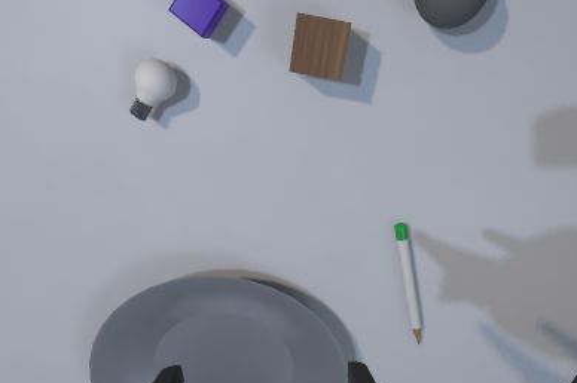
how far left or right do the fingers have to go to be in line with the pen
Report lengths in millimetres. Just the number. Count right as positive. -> +96
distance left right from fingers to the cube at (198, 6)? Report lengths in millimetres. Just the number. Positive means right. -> -49
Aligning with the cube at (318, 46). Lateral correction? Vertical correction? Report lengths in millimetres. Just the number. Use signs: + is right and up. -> +21, +66
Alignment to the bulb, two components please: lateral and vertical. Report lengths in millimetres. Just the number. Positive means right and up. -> -81, +44
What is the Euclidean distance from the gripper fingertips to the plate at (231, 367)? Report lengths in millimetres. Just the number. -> 295
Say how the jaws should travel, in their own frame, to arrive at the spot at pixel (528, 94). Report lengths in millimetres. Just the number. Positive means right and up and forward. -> +167, +36, +225
